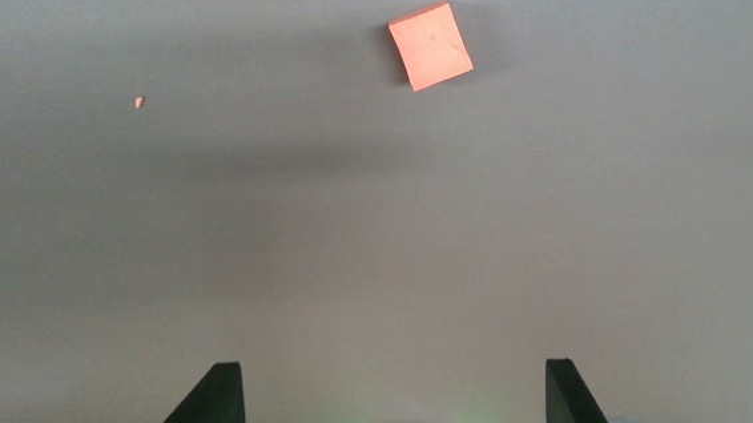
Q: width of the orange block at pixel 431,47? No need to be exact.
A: Roughly 59 mm.
